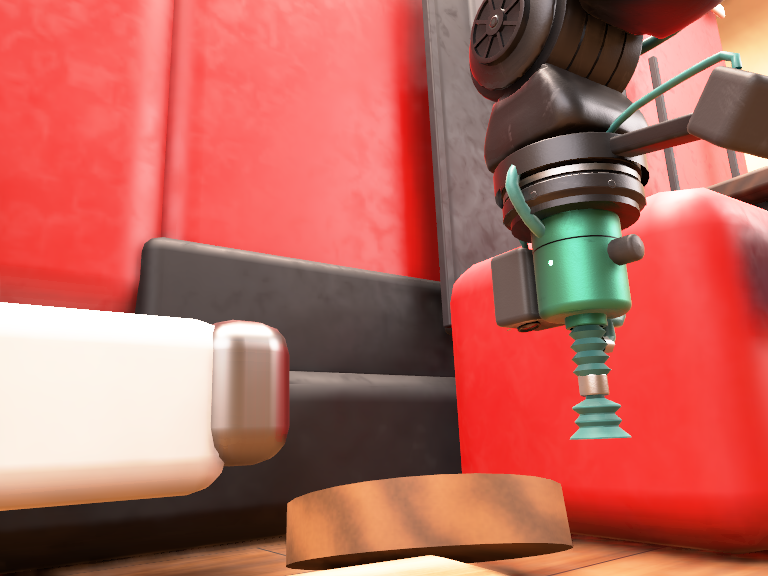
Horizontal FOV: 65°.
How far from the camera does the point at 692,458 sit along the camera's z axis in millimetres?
445

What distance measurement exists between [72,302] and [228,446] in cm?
24.8

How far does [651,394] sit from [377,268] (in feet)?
1.361

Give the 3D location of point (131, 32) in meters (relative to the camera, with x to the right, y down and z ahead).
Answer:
(-0.286, -0.289, 0.678)

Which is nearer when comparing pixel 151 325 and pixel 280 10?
pixel 151 325

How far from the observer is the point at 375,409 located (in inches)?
27.85

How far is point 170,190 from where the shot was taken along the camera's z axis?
67.5cm

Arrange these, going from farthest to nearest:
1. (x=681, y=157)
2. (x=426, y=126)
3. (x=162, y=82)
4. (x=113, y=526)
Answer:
1. (x=681, y=157)
2. (x=426, y=126)
3. (x=162, y=82)
4. (x=113, y=526)

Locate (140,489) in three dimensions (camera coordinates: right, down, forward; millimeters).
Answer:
(-175, 145, 430)

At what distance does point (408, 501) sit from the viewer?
313 millimetres

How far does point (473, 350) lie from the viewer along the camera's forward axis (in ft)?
2.153

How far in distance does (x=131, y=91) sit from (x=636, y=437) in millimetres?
617

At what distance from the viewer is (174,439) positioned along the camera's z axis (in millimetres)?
441

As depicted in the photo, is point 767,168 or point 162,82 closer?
point 162,82

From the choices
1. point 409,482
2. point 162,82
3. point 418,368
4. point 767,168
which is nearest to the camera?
point 409,482

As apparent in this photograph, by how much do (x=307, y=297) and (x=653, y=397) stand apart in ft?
1.315

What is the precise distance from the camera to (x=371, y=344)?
762 mm

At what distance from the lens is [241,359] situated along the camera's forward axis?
0.476 m

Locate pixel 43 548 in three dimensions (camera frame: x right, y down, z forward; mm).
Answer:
(-280, 214, 491)

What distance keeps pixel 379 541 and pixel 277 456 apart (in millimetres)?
336

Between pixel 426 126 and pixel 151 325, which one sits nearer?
pixel 151 325

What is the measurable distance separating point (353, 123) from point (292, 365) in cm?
36.1

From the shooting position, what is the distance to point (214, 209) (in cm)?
68.8
